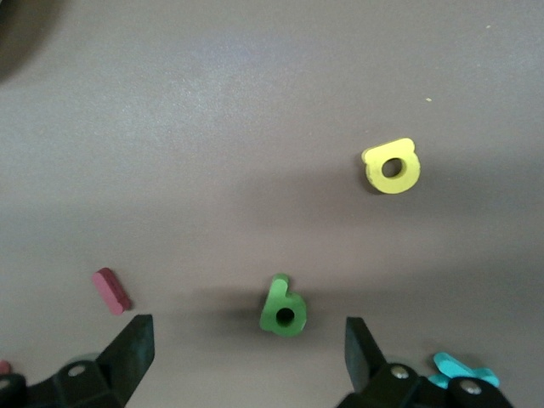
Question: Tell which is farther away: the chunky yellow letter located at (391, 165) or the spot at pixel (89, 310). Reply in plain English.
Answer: The spot at pixel (89, 310) is further away.

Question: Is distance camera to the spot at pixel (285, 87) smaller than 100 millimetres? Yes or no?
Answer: No

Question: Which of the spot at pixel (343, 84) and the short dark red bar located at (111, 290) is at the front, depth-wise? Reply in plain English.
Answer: Looks like the spot at pixel (343, 84).

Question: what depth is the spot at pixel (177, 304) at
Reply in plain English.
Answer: Somewhere near 195 millimetres.

